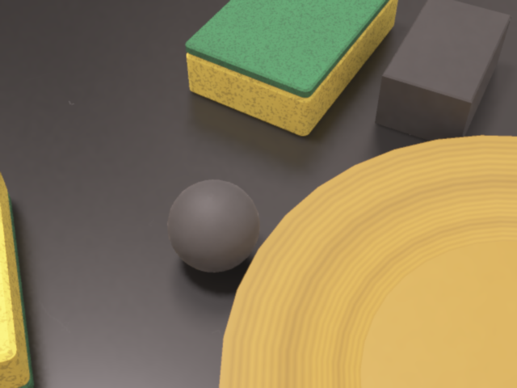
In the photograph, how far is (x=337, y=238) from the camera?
326 millimetres

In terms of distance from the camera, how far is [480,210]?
34.2cm

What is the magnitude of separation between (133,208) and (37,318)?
0.07m

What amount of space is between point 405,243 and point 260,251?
0.07 m

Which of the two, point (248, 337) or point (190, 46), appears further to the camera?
point (190, 46)

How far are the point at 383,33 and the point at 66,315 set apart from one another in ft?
0.79

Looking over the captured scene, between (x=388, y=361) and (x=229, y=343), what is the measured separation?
0.06 m

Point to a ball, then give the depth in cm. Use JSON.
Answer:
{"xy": [213, 225], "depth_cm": 30.2}

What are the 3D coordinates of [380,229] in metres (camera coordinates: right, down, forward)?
(0.055, 0.016, 0.332)

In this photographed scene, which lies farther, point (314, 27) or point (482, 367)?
point (314, 27)

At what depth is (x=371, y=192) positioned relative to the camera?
341mm

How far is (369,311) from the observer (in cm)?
31.1

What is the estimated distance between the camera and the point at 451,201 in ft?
1.12

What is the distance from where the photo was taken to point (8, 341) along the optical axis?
0.27 metres

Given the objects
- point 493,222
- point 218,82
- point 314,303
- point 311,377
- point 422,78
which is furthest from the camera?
point 218,82

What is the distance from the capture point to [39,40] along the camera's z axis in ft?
1.45

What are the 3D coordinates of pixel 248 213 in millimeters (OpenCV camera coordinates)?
(-4, 8, 310)

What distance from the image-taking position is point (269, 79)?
36.8cm
